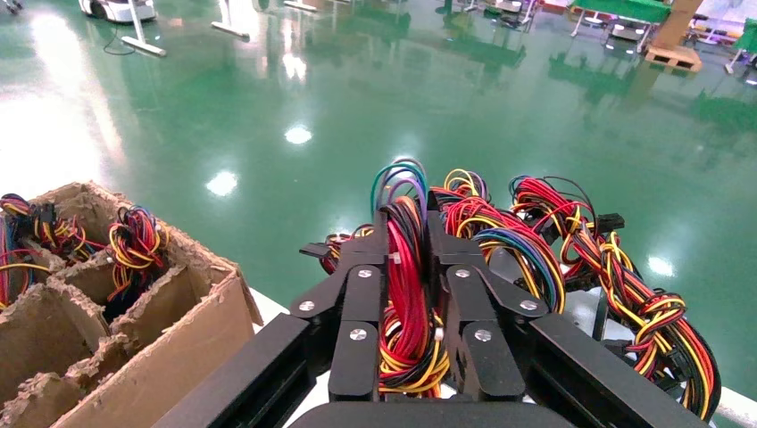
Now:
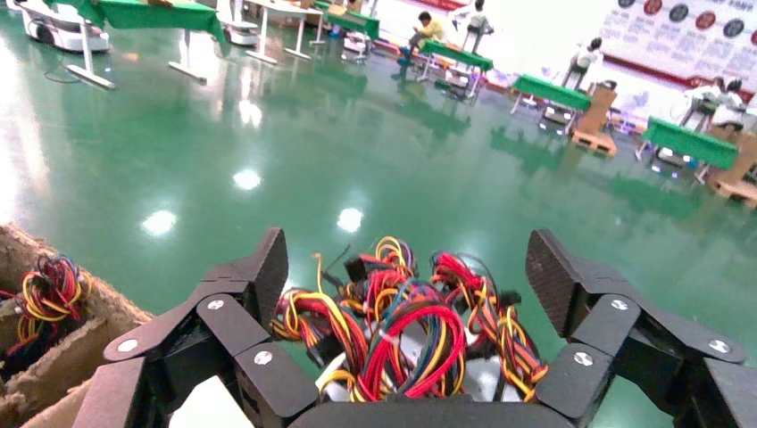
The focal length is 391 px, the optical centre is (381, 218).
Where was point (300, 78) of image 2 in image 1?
[340, 24]
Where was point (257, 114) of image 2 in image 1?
[301, 66]
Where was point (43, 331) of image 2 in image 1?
[134, 278]
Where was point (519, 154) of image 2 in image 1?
[581, 82]
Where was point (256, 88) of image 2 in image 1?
[298, 39]
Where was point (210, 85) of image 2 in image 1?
[253, 41]
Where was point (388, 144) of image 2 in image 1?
[438, 84]
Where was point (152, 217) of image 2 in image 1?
[215, 177]
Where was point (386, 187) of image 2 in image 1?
[439, 130]
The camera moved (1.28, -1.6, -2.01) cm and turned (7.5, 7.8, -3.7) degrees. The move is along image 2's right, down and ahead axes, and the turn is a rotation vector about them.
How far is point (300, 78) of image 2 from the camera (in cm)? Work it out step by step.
Match in image 1: (340, 24)
Lens distortion: small
With the camera's turn undone = (340, 24) rotated by (-7.5, -7.8, 3.7) degrees = (300, 77)
Parallax in y = 77 − 78 = -1 px, too small to triangulate
Depth ≈ 449.2 cm
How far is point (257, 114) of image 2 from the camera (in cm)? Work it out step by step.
Match in image 1: (301, 66)
Lens distortion: small
With the camera's turn undone = (301, 66) rotated by (-7.5, -7.8, 3.7) degrees = (257, 112)
Parallax in y = 112 − 114 = -2 px, too small to triangulate
Depth ≈ 332.2 cm
